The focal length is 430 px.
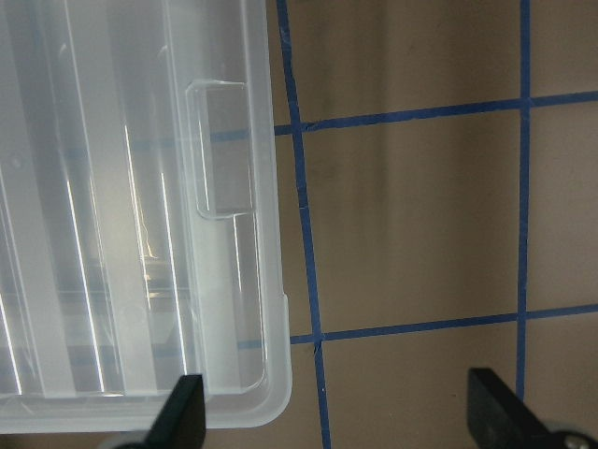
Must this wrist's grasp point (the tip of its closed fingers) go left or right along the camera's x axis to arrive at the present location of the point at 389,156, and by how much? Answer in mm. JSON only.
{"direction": "right", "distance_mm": 78}

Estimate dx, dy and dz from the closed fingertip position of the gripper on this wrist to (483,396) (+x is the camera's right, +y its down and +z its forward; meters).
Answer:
(0.044, -0.006, -0.027)

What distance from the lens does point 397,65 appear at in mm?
435

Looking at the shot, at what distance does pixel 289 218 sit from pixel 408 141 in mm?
150

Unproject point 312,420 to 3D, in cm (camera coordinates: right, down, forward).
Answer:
(1.0, 24.3, 52.8)

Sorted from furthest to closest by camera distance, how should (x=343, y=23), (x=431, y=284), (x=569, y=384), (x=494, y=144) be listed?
(x=569, y=384), (x=431, y=284), (x=494, y=144), (x=343, y=23)

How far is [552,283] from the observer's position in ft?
1.614

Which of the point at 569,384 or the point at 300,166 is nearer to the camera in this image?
the point at 300,166

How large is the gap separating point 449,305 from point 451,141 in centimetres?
18.5

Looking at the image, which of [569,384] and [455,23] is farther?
[569,384]

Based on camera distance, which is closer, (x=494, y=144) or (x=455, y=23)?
(x=455, y=23)

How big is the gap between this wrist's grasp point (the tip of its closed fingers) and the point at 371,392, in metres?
0.395

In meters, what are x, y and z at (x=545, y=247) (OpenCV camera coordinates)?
(0.269, 0.029, 0.482)

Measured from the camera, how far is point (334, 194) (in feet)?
1.523

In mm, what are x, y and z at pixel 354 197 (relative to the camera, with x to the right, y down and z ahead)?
(54, -26, 466)

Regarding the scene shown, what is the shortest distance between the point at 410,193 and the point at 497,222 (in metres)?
0.103

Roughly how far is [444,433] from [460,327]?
0.144 m

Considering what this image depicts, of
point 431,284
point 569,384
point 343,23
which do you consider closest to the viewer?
point 343,23

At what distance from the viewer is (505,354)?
0.511 m

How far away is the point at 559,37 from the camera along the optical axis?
0.431 m

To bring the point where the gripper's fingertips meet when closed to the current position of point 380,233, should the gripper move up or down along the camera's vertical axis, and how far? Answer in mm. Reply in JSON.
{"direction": "up", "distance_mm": 47}

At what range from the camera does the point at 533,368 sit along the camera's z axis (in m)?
0.516

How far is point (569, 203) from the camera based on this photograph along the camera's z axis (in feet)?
1.544

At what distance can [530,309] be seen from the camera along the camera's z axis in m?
0.499

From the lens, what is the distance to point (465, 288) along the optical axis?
49.2cm

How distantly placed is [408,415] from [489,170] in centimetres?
30.8

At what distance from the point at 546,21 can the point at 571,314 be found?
0.325m
